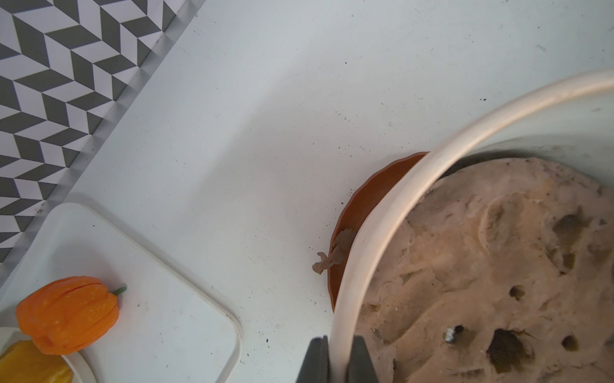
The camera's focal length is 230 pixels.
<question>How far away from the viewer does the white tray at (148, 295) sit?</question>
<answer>0.248 m.</answer>
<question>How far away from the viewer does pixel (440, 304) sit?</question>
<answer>0.106 m.</answer>
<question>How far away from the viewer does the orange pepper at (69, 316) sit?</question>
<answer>0.208 m.</answer>
